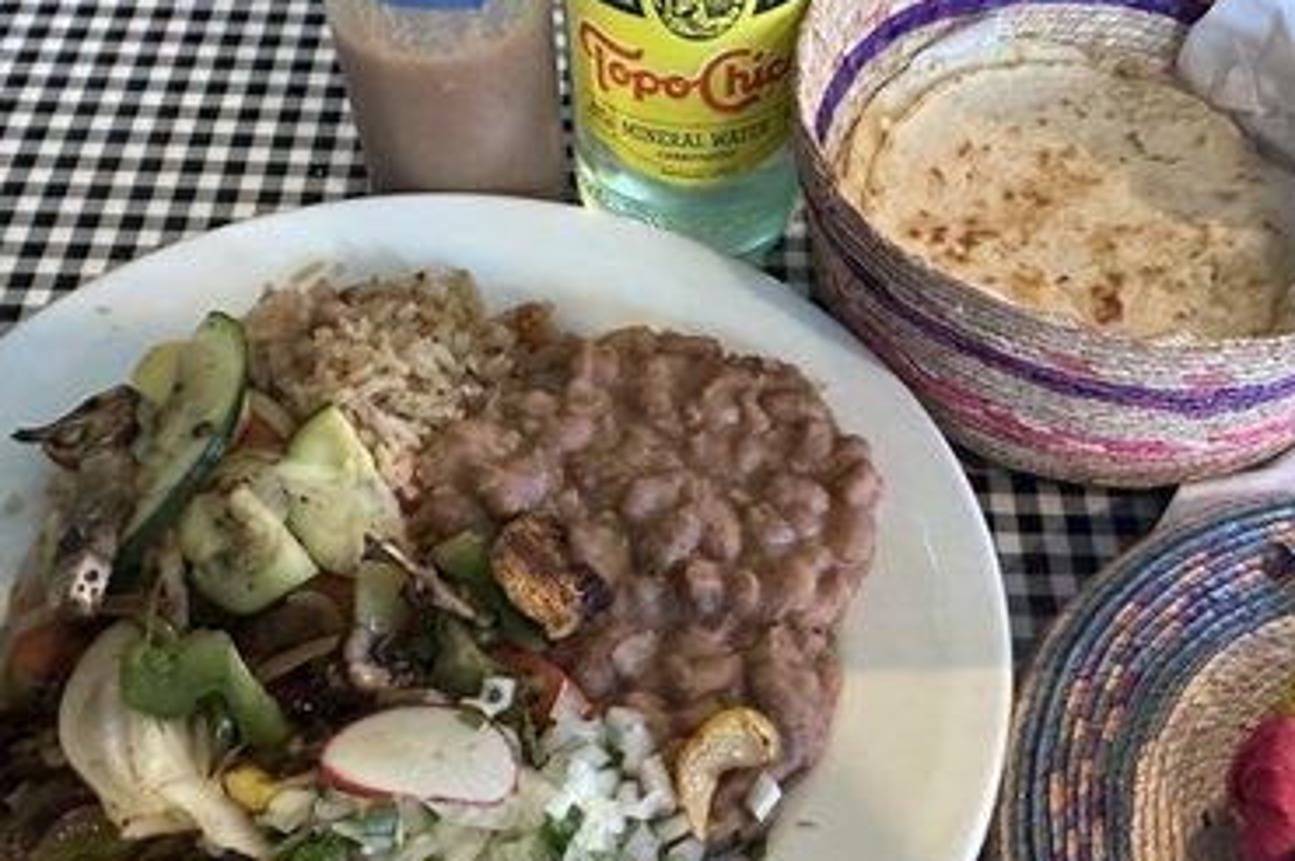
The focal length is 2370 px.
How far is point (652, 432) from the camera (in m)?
0.585
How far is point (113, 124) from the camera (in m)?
0.703
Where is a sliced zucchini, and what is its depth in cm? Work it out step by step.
Location: (183, 428)
Edge pixels: (124, 575), (229, 316)
Span in pixels = √((229 − 124)² + (575 − 316)²) = 279 px
Real span ≈ 6.6 cm
Distance = focal length × real span / span in pixels = 2370 × 6.6 / 279 = 56.1 cm
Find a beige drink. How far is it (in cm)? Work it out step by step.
Location: (460, 113)
Edge pixels: (351, 96), (558, 127)
Span in pixels = √((558 − 351)² + (127 − 96)²) = 209 px
Real span ≈ 5.6 cm
Distance = focal length × real span / span in pixels = 2370 × 5.6 / 209 = 63.5 cm
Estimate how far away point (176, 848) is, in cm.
52.5
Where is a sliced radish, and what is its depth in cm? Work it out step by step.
Location: (421, 757)
Edge pixels: (323, 754), (519, 764)
Span in pixels = √((519 − 323)² + (764 − 754)²) = 196 px
Real span ≈ 4.3 cm
Distance = focal length × real span / span in pixels = 2370 × 4.3 / 196 = 52.0 cm
